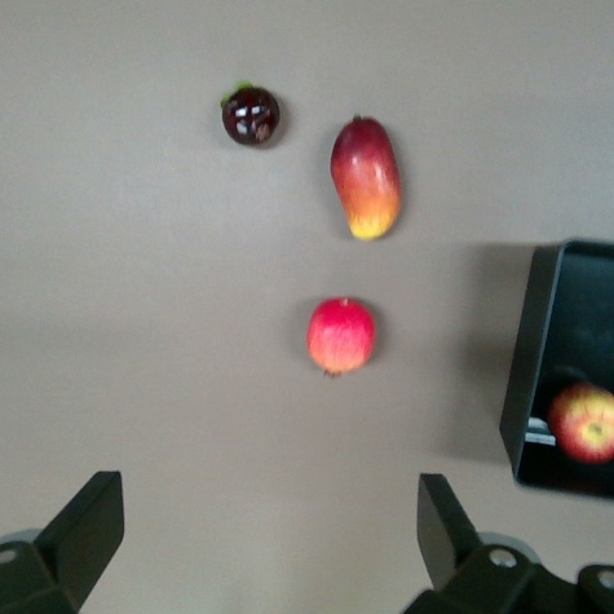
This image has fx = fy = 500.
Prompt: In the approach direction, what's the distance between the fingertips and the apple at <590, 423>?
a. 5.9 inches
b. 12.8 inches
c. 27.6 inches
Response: b. 12.8 inches

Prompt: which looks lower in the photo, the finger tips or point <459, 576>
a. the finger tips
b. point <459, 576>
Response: b. point <459, 576>

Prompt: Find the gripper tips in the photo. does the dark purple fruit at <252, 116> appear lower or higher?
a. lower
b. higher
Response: b. higher

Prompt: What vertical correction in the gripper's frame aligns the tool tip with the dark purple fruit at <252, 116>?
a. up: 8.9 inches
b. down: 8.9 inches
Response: a. up: 8.9 inches

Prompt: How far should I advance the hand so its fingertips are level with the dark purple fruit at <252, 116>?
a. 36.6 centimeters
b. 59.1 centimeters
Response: a. 36.6 centimeters

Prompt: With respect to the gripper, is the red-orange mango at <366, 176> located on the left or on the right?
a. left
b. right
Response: b. right

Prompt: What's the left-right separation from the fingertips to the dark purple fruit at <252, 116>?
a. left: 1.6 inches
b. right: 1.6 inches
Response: a. left: 1.6 inches

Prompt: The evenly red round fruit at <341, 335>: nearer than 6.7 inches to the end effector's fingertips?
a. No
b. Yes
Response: a. No

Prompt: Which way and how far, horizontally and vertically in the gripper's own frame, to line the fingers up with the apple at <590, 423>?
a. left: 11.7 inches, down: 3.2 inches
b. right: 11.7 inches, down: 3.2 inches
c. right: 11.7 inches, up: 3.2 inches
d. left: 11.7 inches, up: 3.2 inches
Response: b. right: 11.7 inches, down: 3.2 inches

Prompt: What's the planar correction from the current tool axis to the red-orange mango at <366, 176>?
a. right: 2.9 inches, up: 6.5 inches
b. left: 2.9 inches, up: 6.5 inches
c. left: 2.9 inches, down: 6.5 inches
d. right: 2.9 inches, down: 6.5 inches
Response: a. right: 2.9 inches, up: 6.5 inches

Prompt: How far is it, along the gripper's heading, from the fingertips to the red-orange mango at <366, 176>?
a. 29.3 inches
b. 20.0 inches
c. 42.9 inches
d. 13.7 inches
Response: d. 13.7 inches

